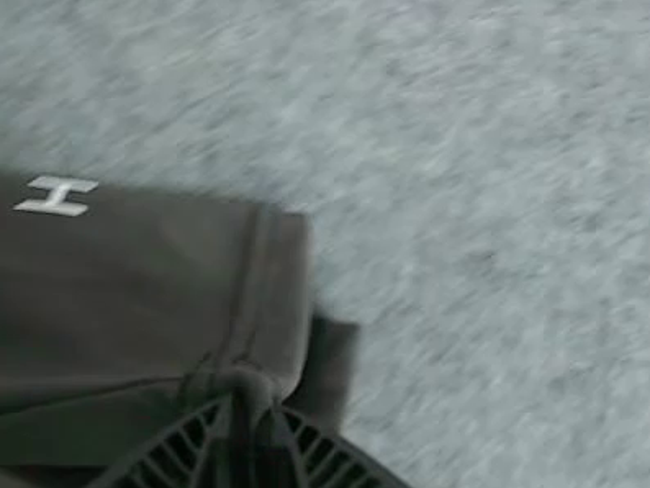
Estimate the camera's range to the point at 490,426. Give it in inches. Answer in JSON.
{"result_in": 9.4}
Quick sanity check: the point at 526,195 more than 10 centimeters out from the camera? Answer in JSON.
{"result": true}
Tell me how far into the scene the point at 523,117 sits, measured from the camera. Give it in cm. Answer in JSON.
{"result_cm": 27.6}
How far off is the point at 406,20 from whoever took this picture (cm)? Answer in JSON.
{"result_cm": 28.5}
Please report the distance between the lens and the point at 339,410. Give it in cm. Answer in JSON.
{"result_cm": 22.7}
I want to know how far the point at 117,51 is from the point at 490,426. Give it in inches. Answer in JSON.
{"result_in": 7.2}
